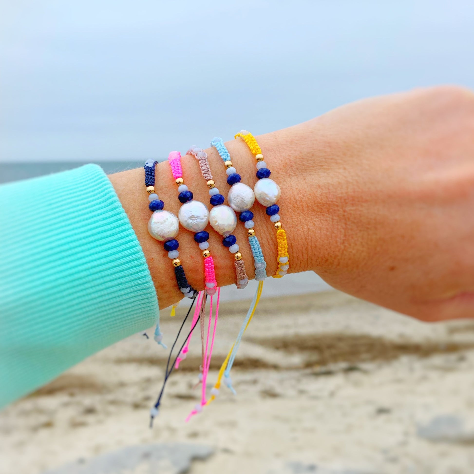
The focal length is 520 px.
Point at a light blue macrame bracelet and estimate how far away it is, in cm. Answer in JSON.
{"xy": [243, 209], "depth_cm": 19.2}
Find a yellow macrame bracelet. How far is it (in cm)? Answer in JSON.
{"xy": [268, 199], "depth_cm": 19.1}
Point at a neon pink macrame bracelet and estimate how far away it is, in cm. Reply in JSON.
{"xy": [198, 225], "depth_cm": 18.8}
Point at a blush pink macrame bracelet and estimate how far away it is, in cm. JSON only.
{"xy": [222, 217], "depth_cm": 18.9}
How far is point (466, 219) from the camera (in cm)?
18.8
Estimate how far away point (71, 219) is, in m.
0.177
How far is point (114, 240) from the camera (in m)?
0.178
